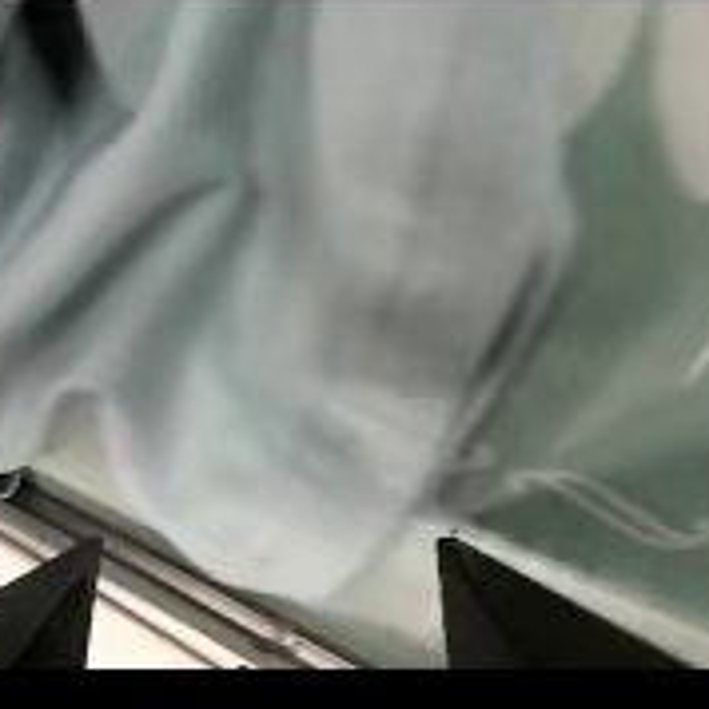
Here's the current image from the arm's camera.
Q1. How far from the camera would you say the spot at (69, 619) is in inches? A rough figure will do.
A1. 6 inches.

Q2. What's farther from the viewpoint: the spot at (567, 631) or the spot at (503, 563)?
A2. The spot at (503, 563).

Q3. distance from camera to the spot at (5, 603) in inches? A rough figure will do.
A3. 6 inches.

Q4. I'd like to know the distance between the spot at (5, 603) and the spot at (499, 639). [inches] A rough figure will do.
A4. 3 inches.

Q5. Report the depth value at the spot at (499, 639). [inches] A rough figure will do.
A5. 6 inches.

Q6. How much distance separates the camera from the spot at (45, 599) in inches? A rough figure will do.
A6. 6 inches.

